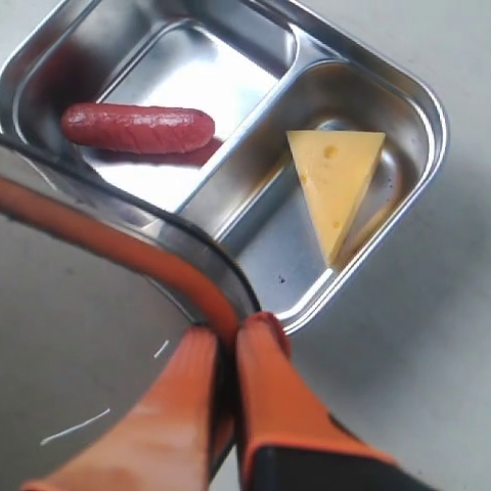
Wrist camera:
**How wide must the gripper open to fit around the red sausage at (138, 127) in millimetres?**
30 mm

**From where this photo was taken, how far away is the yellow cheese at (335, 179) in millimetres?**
258 mm

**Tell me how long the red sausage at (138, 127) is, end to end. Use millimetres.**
93 mm

